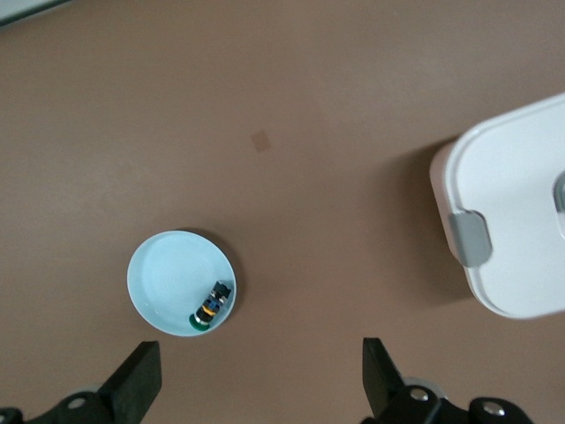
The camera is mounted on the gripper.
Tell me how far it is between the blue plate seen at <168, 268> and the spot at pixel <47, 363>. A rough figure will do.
31 cm

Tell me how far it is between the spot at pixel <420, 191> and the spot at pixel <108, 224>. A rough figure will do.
51 cm

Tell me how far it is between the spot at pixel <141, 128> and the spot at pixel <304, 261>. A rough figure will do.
34 cm

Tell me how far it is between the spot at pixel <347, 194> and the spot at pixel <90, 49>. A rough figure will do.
46 cm

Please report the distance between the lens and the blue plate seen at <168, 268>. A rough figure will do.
58 cm

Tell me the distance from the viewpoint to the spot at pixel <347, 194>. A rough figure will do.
54 cm

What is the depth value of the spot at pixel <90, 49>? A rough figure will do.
53 cm

